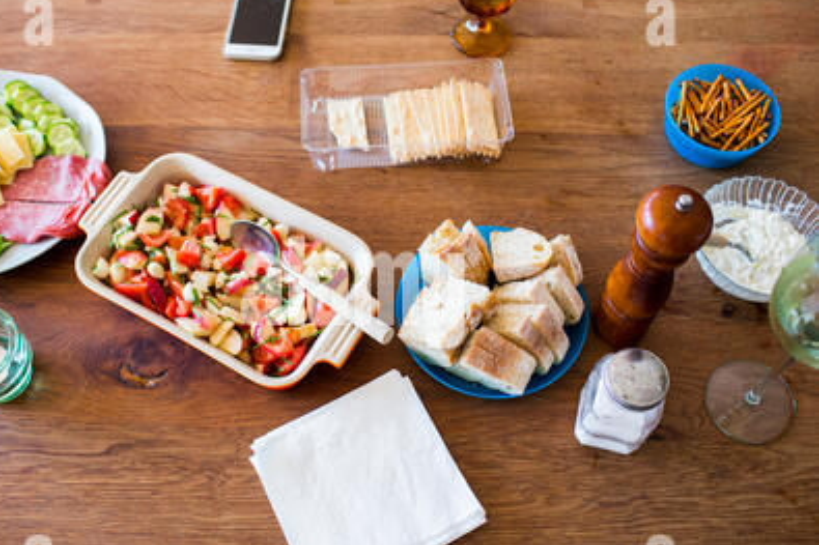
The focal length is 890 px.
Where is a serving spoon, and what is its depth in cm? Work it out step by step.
Location: (307, 284)
Opposite edges: (233, 222), (388, 340)
Apparent size = √((388 - 233)² + (340 - 222)²) = 195 px
Real size ≈ 19.2 cm
Distance = focal length · real size / apparent size = 890 · 19.2 / 195 = 87.6 cm
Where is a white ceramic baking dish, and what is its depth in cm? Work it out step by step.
Location: (262, 204)
Opposite edges: (98, 199), (374, 311)
Apparent size = √((374 - 98)² + (311 - 199)²) = 298 px
Real size ≈ 29.7 cm
Distance = focal length · real size / apparent size = 890 · 29.7 / 298 = 88.7 cm
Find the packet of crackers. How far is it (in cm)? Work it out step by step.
Location: (405, 115)
Opposite edges: (301, 119), (509, 108)
Apparent size = √((509 - 301)² + (119 - 108)²) = 208 px
Real size ≈ 22.7 cm
Distance = focal length · real size / apparent size = 890 · 22.7 / 208 = 97.1 cm
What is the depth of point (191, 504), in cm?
82.3
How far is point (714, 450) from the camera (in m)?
0.82
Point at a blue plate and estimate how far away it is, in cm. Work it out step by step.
Location: (469, 386)
Opposite edges: (394, 303), (569, 367)
Apparent size = √((569 - 394)² + (367 - 303)²) = 186 px
Real size ≈ 18.2 cm
Distance = focal length · real size / apparent size = 890 · 18.2 / 186 = 87.1 cm
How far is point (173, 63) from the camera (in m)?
1.04
